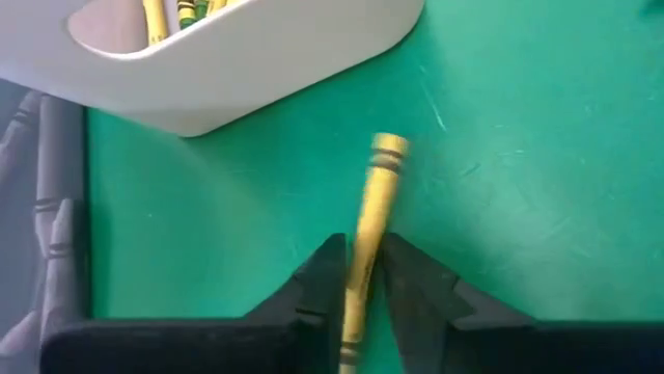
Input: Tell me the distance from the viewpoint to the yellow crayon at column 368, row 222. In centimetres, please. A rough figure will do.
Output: 10 centimetres.
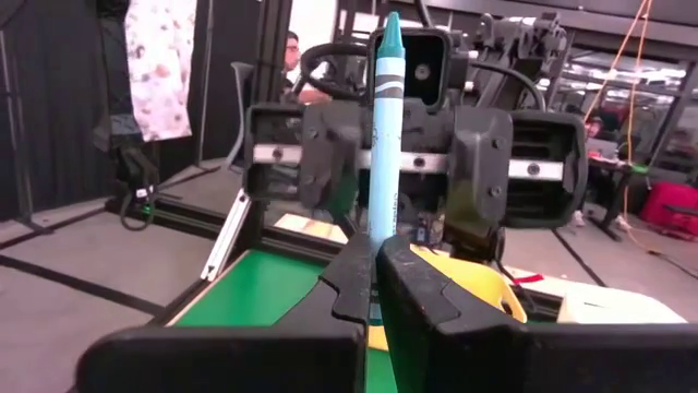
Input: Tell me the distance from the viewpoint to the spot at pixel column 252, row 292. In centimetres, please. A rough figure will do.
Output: 49 centimetres.
